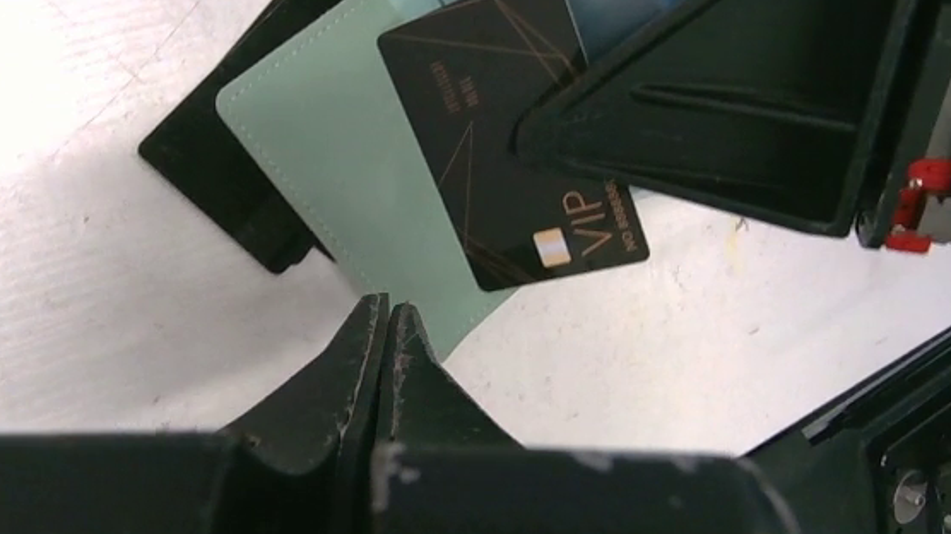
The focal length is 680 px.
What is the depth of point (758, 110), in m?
0.15
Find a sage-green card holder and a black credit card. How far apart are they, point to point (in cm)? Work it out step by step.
Sage-green card holder: pixel (318, 115), depth ≈ 19.1 cm
Black credit card: pixel (471, 64), depth ≈ 18.5 cm
Offset across the image ≈ 4.5 cm
Depth offset = 19.1 − 18.5 = 0.6 cm
Total distance = √(offset across the image² + depth offset²) = √(4.5² + 0.6²) = 4.5 cm
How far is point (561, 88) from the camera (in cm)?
17.7
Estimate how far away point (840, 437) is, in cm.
33.4
